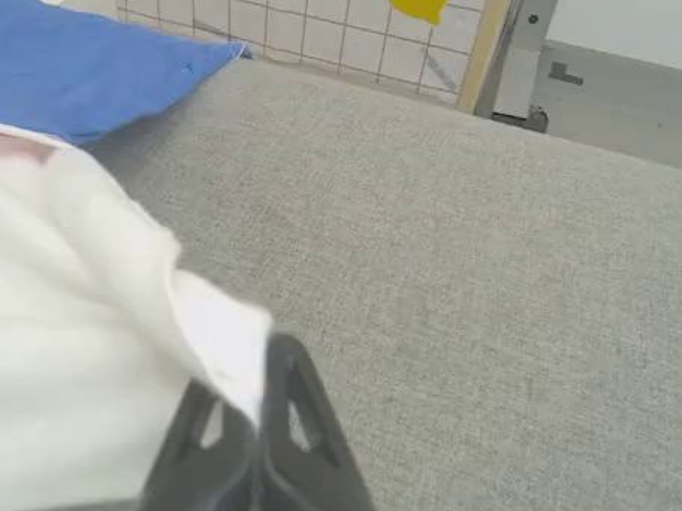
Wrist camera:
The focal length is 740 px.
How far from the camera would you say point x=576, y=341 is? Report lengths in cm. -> 25.7
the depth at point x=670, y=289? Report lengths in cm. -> 28.3
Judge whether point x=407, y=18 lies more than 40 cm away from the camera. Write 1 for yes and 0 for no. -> 1
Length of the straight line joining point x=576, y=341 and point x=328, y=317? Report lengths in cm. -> 8.2
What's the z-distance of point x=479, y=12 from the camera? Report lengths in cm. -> 81.5
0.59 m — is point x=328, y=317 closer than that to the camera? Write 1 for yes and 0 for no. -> 1
